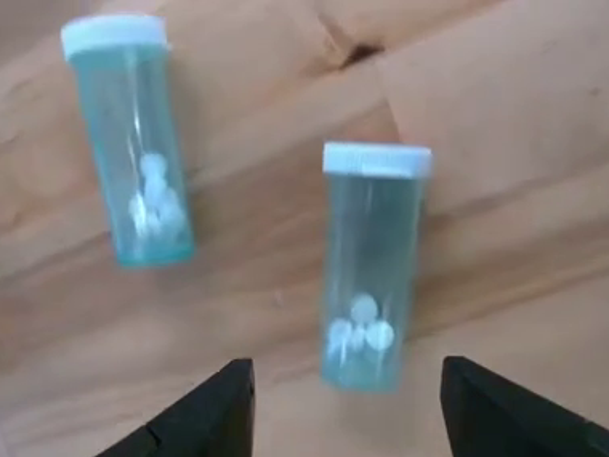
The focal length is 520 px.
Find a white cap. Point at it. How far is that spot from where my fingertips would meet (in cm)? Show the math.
Where the fingertips would meet: pixel (358, 376), depth ≈ 10.9 cm
White cap: pixel (358, 159), depth ≈ 12.9 cm
Forward = object depth - fingertip depth = 12.9 - 10.9 = 2.0 cm
Right of the fingertips ≈ 0.2 cm
Down from the fingertips ≈ -5.0 cm
Total distance = sqrt(forward^2 + right^2 + down^2) = sqrt(2.0^2 + 0.2^2 + (-5.0)^2) = 5.4 cm
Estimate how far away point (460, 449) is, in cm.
9.6
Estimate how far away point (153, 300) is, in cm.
16.7
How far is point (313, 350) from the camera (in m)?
0.16
